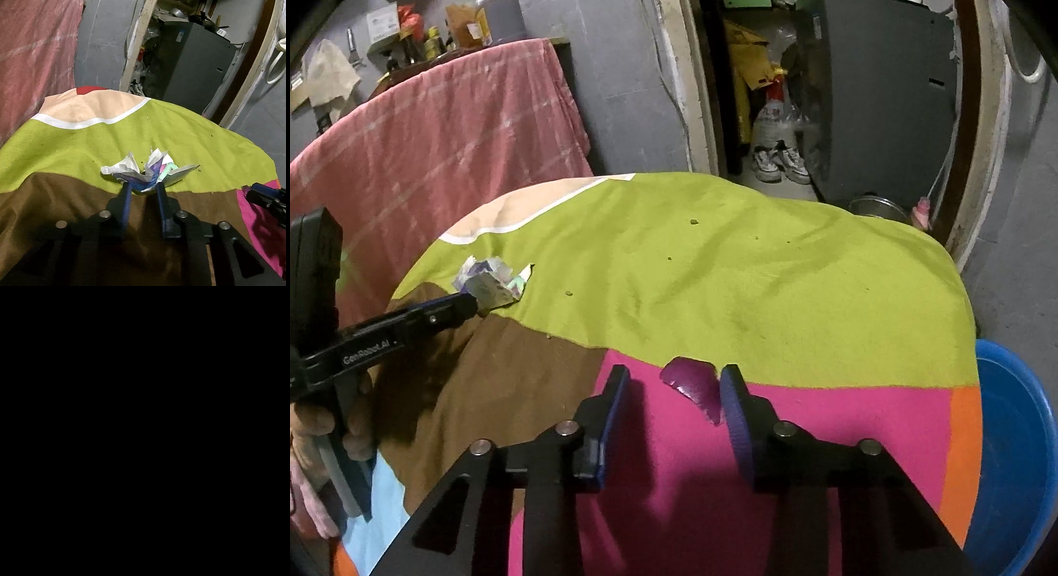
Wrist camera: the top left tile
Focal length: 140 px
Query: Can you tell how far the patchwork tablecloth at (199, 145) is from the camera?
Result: The depth is 8.2 in.
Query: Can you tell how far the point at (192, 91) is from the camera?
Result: The depth is 41.1 in.
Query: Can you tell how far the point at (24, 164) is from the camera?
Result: The depth is 3.5 in.
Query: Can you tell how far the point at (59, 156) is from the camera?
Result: The depth is 4.5 in.
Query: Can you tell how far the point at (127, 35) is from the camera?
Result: The depth is 16.7 in.
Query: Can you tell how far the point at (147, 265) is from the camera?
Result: The depth is 3.0 in.
